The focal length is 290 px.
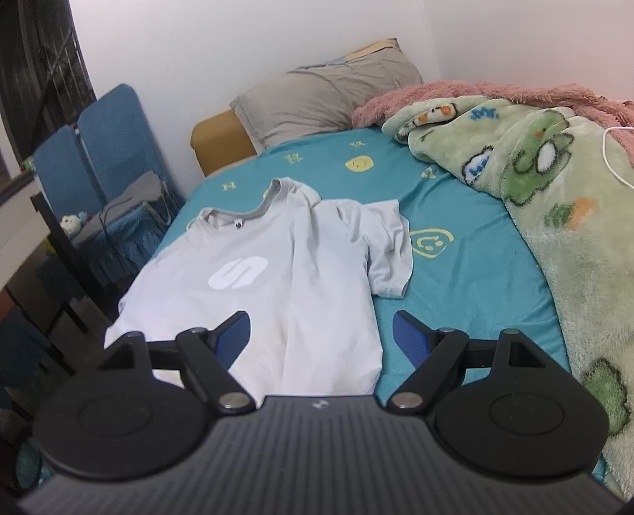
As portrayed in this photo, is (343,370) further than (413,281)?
No

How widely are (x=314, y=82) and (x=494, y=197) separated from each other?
0.734 meters

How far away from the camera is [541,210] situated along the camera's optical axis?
29.8 cm

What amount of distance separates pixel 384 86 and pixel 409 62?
18.4 centimetres

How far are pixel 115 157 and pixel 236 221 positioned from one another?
3.295ft

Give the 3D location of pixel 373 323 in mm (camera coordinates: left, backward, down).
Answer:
(-51, -284, 77)

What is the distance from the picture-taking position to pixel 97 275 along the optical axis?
927 mm

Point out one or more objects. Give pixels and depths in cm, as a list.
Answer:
- pale grey short-sleeved cotton T-shirt [277,277]: 38.1 cm
- fluffy green cartoon-print blanket [555,206]: 26.0 cm
- grey-beige pillow [325,103]: 90.2 cm

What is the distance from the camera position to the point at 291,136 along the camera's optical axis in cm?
90.1

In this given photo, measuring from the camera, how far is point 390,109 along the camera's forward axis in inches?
29.01

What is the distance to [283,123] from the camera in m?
0.906

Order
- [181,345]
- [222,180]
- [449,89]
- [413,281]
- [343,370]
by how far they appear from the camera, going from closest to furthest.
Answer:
[181,345] < [343,370] < [413,281] < [449,89] < [222,180]

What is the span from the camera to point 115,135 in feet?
3.368

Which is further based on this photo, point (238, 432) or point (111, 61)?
point (111, 61)

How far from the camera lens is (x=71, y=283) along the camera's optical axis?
3.044 ft

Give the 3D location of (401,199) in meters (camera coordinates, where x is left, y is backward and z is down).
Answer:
(-0.137, -0.495, -0.082)

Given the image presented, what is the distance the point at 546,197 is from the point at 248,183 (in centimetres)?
68.9

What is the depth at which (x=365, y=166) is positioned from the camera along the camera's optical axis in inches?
26.03
